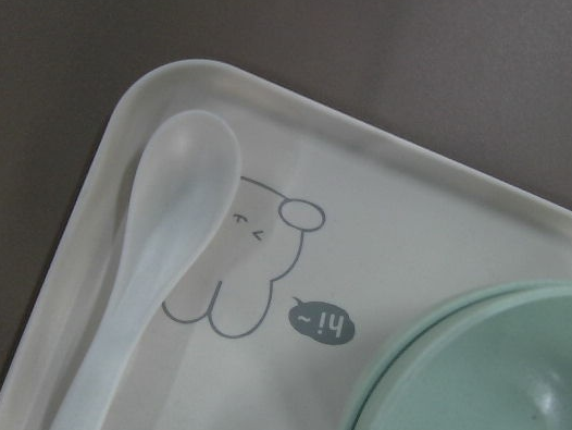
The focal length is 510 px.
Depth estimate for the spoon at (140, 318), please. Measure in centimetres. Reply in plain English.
The distance from the camera to the spoon at (140, 318) is 18.6 centimeters.
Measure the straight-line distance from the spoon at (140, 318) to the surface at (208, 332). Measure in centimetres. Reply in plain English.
Between the spoon at (140, 318) and the surface at (208, 332), the distance is 2.9 centimeters.
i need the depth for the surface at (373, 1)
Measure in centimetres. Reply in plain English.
The scene depth at the surface at (373, 1) is 21.1 centimeters.
